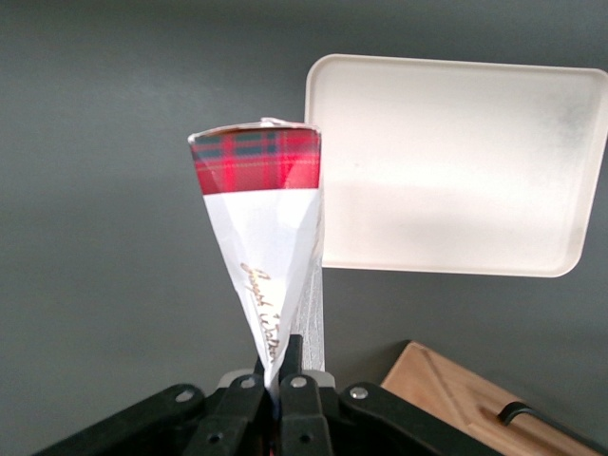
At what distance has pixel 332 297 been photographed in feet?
1.678

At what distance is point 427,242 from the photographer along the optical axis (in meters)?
0.493

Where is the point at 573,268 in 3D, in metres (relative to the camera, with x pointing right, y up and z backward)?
(0.365, -0.049, -0.502)

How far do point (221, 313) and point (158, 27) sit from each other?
14.68 inches

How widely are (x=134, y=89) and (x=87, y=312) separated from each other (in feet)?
1.025

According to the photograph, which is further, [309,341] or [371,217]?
[371,217]

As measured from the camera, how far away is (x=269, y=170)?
12.9 centimetres

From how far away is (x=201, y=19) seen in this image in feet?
1.432

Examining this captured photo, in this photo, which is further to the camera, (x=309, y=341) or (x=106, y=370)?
(x=106, y=370)

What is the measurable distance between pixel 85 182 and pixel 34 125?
90 millimetres

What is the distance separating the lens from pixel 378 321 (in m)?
0.520

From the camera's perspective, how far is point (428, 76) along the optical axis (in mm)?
448

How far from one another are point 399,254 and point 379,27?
0.283 m

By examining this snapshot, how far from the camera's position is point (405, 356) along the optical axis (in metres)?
0.512

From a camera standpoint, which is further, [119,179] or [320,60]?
[119,179]

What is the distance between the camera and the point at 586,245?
0.495m

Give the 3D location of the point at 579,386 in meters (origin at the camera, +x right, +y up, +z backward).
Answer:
(0.401, -0.226, -0.540)

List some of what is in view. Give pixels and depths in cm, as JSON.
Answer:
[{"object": "bare tray", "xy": [446, 161], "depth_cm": 47.0}, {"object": "red cookie box", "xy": [258, 204], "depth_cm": 12.9}]
